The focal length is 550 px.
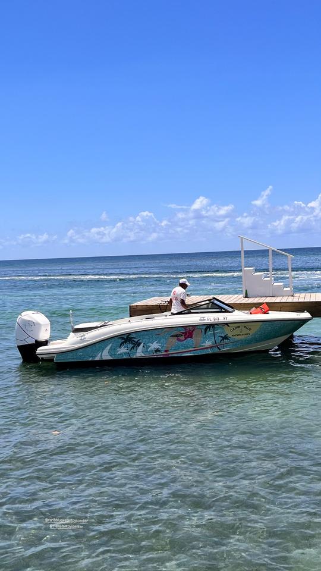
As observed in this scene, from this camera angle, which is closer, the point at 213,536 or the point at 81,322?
the point at 213,536

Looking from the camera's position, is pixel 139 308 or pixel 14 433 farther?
pixel 139 308

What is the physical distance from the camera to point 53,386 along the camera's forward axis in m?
11.5

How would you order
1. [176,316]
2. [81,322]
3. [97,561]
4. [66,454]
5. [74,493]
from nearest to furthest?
[97,561]
[74,493]
[66,454]
[176,316]
[81,322]

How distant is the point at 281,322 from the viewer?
499 inches

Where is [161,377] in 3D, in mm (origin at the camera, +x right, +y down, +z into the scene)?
(19, 1975, 11773)

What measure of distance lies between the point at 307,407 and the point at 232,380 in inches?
91.5

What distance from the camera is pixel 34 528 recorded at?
5.57 m

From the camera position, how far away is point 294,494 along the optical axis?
5973 mm

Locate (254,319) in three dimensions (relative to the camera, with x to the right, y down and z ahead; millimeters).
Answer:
(2138, 781, 12586)

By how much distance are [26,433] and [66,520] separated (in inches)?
116

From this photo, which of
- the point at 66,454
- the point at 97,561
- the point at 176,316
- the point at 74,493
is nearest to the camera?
the point at 97,561

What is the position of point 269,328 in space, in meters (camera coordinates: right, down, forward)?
(2.52, 0.98, 12.74)

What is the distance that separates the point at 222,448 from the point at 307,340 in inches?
374

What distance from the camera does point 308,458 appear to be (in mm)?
6867

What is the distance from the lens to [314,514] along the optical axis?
5.54m

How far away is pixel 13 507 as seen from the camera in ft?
19.7

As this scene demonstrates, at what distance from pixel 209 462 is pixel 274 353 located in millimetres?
7385

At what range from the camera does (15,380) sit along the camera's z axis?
12.1m

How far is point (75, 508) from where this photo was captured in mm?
5906

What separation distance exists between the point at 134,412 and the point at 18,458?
2.41 meters

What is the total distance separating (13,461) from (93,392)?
3.58 metres

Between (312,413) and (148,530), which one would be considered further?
(312,413)
